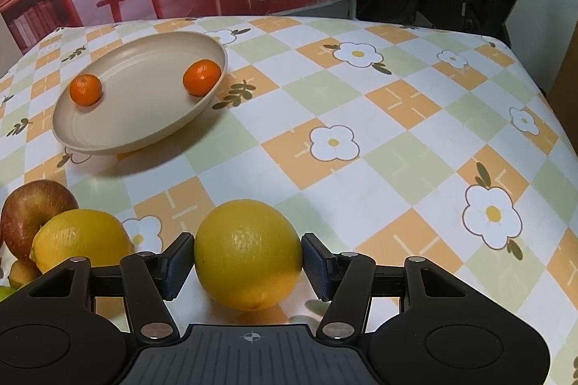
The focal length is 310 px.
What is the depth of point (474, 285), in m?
0.15
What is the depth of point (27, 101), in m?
0.36
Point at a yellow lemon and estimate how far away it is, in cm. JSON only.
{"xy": [248, 253], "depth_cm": 11.6}
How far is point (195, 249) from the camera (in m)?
0.13
